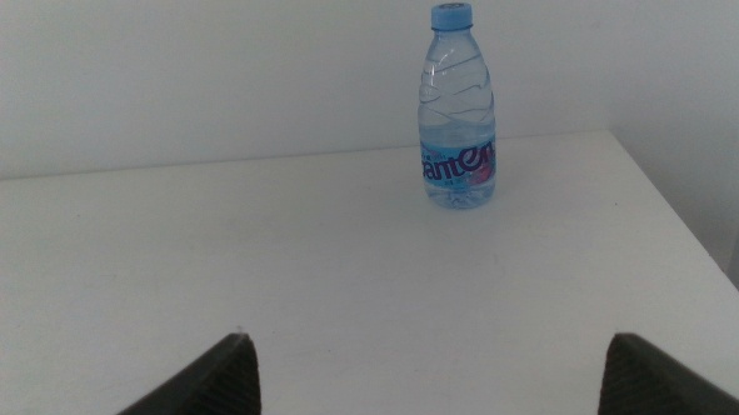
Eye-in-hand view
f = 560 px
1. Along the approach direction, how far is the bottle past the fingertips?
13.9 inches
2. how much left or right till im lined up with the bottle
1.4 inches right
3. Looking through the gripper camera, what's the vertical distance between the gripper's aim line and the bottle?
0.3 inches up
